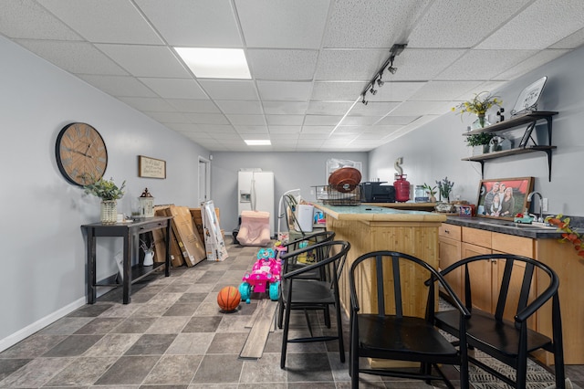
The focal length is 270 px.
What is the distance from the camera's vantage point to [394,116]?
4.21 m

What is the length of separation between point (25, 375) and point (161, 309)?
1.11 meters

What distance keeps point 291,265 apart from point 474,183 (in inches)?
104

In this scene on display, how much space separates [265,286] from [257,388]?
157 cm

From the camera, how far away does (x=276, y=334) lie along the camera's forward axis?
229cm

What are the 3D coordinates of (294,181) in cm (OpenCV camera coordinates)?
(7, -38, 776)

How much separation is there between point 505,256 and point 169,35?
276cm

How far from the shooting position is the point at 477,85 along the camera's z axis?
9.95 feet

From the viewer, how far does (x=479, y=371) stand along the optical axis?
1.83m

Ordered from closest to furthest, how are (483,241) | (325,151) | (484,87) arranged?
(483,241), (484,87), (325,151)

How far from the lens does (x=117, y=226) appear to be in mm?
2889

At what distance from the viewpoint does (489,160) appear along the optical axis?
3.26 m

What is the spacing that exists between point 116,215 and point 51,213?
61cm

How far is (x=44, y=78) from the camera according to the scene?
2461mm

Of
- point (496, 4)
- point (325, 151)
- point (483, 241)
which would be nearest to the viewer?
point (496, 4)

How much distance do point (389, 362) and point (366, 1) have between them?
7.78 ft

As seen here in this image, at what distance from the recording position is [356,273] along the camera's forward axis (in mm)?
2197

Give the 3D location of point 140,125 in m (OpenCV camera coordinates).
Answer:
(-2.29, -1.04, 4.08)

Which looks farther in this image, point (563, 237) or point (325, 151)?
point (325, 151)

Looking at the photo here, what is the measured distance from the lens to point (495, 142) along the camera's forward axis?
3.00 m

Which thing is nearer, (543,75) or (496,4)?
(496,4)

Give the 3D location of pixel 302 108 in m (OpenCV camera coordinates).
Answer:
(0.15, -1.22, 3.80)

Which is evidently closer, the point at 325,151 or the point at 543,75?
the point at 543,75
